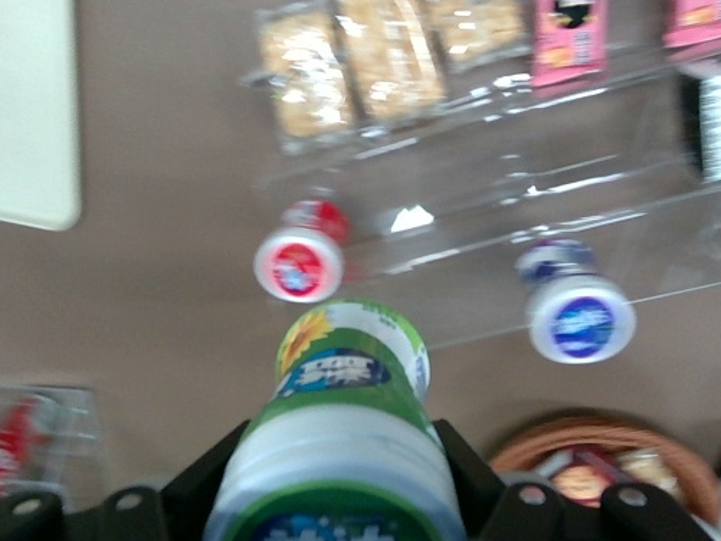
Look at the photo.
The distance from the camera to the green gum at (337, 458) is 110 mm.
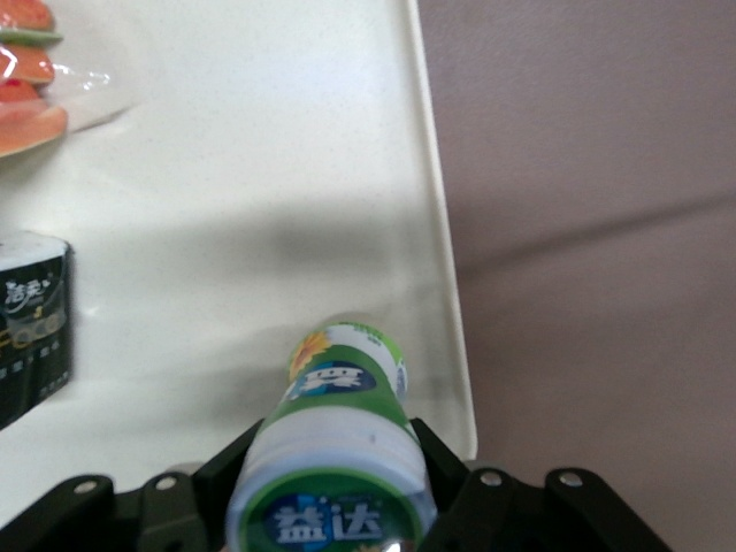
The distance from the camera to pixel (520, 411) is 217 mm.
